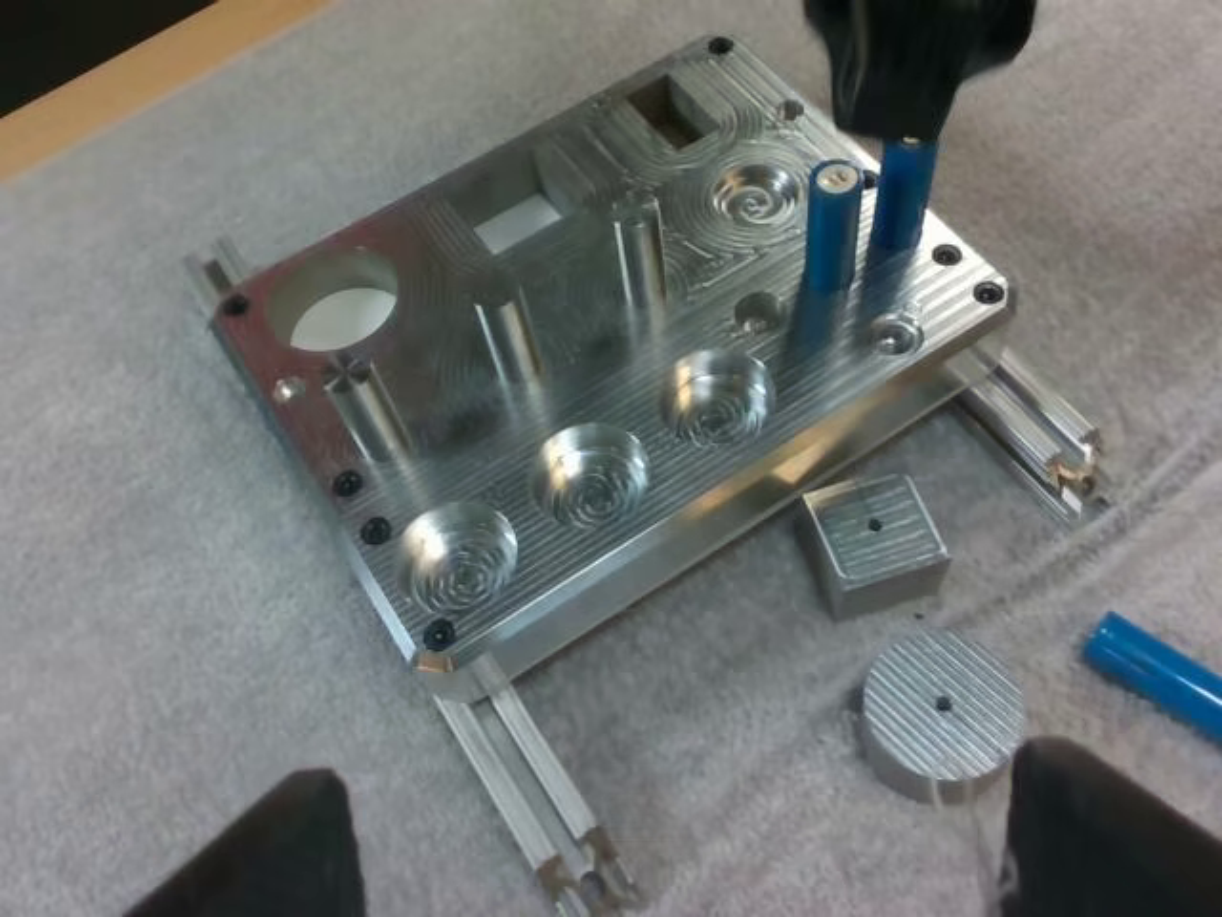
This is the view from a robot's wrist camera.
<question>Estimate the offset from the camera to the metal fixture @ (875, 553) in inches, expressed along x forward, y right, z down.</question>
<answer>(15.7, 3.2, 1.0)</answer>
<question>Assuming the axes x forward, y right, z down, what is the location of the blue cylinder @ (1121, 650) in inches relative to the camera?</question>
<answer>(15.3, 6.3, 2.2)</answer>
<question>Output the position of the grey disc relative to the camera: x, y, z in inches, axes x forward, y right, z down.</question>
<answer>(14.6, 3.9, 2.8)</answer>
